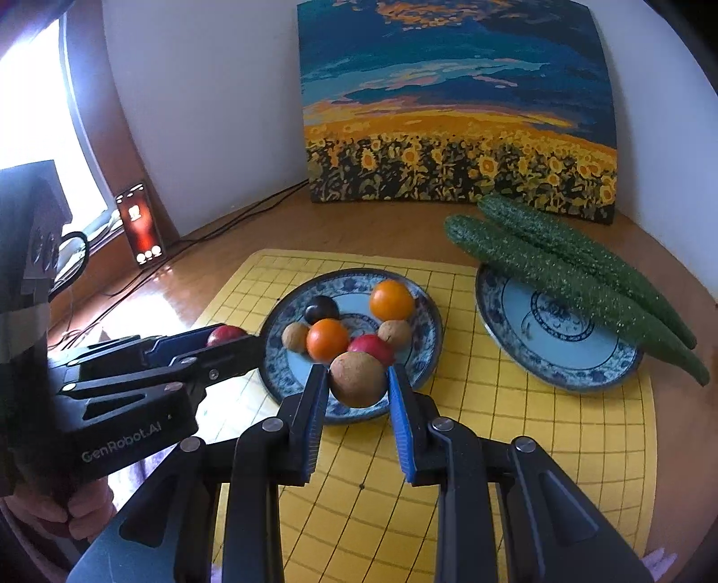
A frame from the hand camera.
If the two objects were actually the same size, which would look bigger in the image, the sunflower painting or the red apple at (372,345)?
The red apple
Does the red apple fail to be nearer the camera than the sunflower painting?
No
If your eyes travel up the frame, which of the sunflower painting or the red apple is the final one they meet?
The sunflower painting
